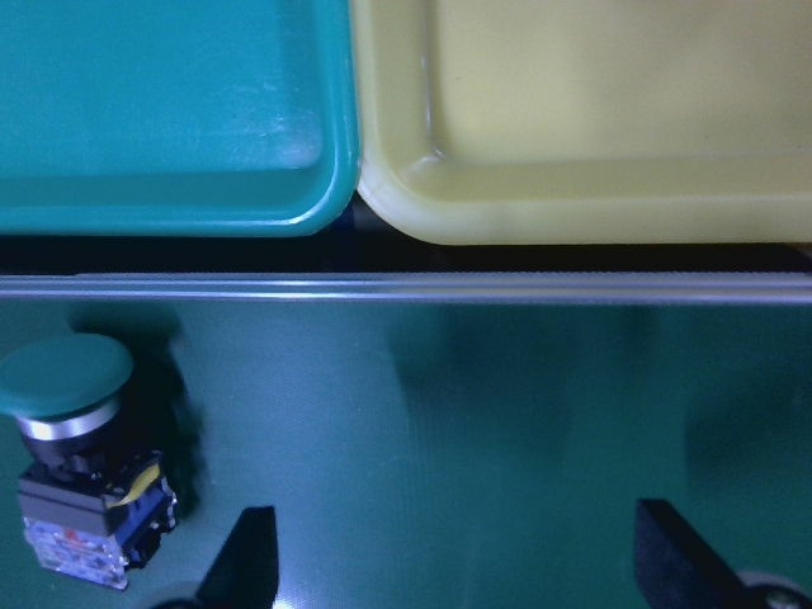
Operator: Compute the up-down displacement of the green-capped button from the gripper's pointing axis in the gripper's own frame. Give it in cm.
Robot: 3.4 centimeters up
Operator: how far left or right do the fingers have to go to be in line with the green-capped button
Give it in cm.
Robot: 11.9 centimeters left
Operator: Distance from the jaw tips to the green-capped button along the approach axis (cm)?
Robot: approx. 2.3 centimeters
